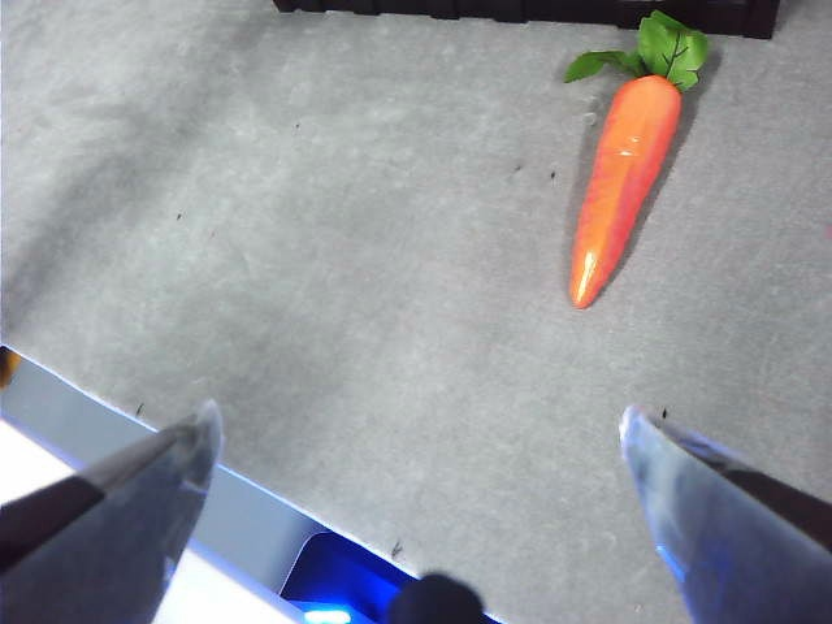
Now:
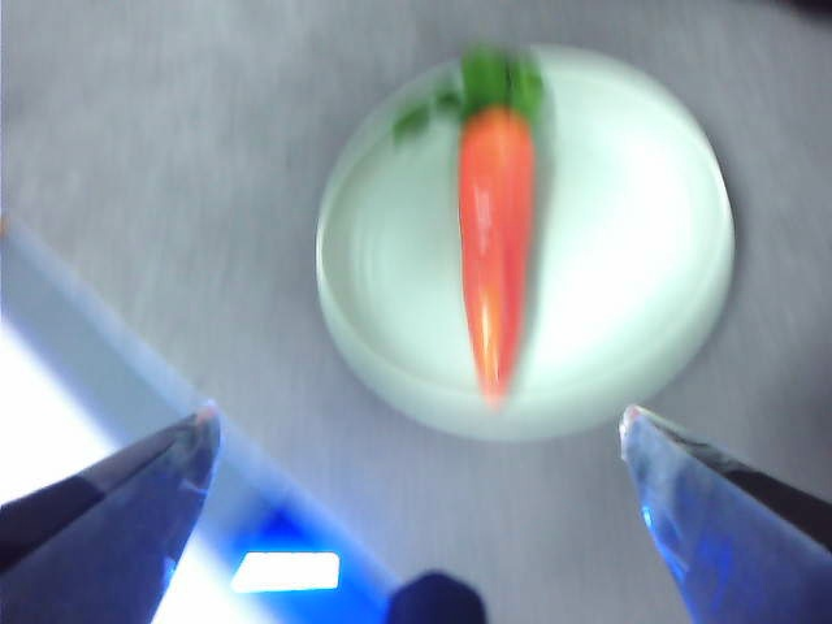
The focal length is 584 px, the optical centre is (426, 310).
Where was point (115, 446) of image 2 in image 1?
[85, 464]
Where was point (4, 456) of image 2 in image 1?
[3, 500]
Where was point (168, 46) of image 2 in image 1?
[81, 170]
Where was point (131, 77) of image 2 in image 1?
[58, 199]
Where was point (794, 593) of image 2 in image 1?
on the gripper
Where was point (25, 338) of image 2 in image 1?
[6, 409]
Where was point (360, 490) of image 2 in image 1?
[266, 431]
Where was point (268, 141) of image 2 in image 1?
[163, 213]
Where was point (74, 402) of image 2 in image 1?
[50, 443]
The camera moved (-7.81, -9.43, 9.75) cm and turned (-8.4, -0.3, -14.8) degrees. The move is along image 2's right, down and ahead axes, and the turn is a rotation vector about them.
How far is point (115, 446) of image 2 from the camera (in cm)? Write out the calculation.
In image 1: (85, 464)
Lens distortion: small
Without the rotation = (85, 464) rotated by (8.4, 0.3, 14.8) degrees = (78, 287)
Shift in y = 287 - 446 = -159 px
Pixels from centre = 287 - 310 = -23 px
Depth = (focal length · move down - pixels from centre · move ahead) / shift = (584 · (-9.43) - (-23) · 9.75) / (-159) = (-5507.12 - (-224.25)) / (-159) = -5282.87 / (-159) = 33.2 cm
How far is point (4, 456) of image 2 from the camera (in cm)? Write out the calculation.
In image 1: (3, 500)
Lens distortion: small
Without the rotation = (3, 500) rotated by (8.4, 0.3, 14.8) degrees = (-6, 300)
Shift in y = 300 - 456 = -156 px
Pixels from centre = 300 - 310 = -10 px
Depth = (focal length · move down - pixels from centre · move ahead) / shift = (584 · (-9.43) - (-10) · 9.75) / (-156) = (-5507.12 - (-97.5)) / (-156) = -5409.62 / (-156) = 34.7 cm
